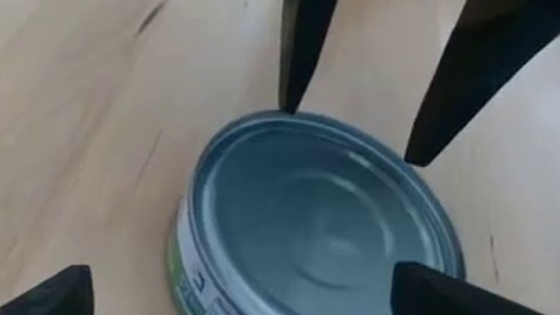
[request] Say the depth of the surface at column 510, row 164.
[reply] About 27.3 cm from the camera.
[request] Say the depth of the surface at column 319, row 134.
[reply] About 17.5 cm from the camera.
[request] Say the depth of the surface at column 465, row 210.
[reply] About 23.8 cm from the camera.
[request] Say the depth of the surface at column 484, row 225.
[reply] About 23.7 cm from the camera.
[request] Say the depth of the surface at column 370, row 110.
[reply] About 25.6 cm from the camera.
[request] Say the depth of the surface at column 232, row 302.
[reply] About 13.0 cm from the camera.
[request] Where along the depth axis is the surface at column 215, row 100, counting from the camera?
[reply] It's 21.8 cm away.
